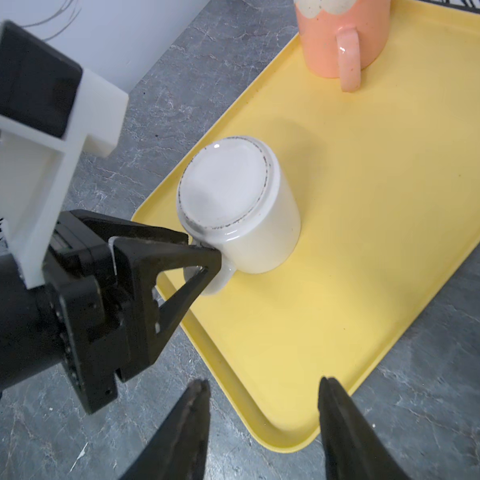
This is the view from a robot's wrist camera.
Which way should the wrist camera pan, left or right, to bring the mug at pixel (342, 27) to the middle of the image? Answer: right
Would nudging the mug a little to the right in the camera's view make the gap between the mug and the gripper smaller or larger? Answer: larger
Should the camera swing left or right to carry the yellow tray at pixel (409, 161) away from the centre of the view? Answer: left
